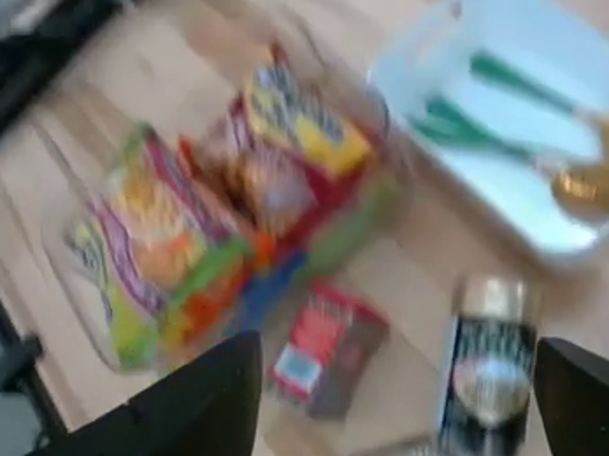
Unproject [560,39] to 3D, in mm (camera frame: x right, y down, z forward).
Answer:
(184, -135, 404)

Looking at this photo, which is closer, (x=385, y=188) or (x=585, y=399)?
(x=585, y=399)

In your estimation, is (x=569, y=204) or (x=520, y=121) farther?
(x=520, y=121)

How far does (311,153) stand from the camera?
15.53 inches

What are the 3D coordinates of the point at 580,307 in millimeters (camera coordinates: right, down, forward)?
(187, 54, 371)

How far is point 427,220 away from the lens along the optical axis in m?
0.439

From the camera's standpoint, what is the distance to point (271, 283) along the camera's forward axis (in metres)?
0.424

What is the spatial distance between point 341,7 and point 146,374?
377mm

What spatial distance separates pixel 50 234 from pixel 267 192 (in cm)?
30.8

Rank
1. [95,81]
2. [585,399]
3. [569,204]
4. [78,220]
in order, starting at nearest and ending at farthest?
[585,399], [569,204], [78,220], [95,81]

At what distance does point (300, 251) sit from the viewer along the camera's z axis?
0.419 m

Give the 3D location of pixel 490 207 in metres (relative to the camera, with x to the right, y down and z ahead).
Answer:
(0.124, -0.013, 0.372)

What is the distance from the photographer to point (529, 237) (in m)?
0.347

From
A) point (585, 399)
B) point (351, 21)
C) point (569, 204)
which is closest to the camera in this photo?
point (585, 399)

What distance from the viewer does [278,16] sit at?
1.888ft

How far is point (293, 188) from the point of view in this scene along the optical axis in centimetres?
40.0

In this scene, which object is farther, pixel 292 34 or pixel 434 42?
pixel 292 34

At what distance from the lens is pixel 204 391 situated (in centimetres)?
7.8

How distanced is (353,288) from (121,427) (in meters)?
0.381

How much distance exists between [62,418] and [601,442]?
20.88 inches

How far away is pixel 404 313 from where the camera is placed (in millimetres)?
421

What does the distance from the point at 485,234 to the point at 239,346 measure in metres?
0.351

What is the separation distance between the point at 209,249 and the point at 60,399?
0.265 meters
